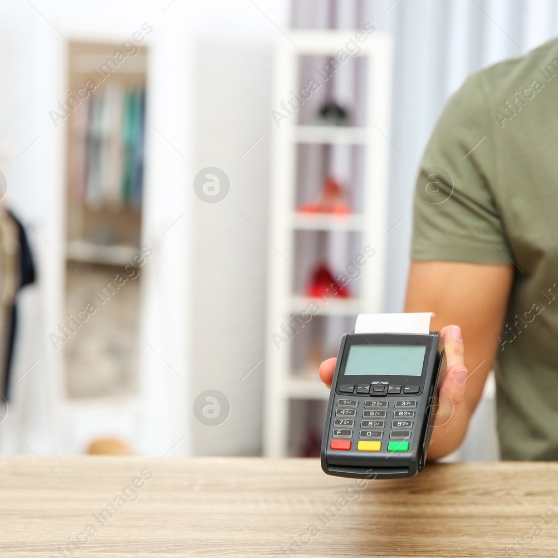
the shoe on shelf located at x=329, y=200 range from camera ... 418 cm
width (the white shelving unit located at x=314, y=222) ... 46 cm
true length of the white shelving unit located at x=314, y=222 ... 170 cm
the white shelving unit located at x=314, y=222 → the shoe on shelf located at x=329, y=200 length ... 13 cm
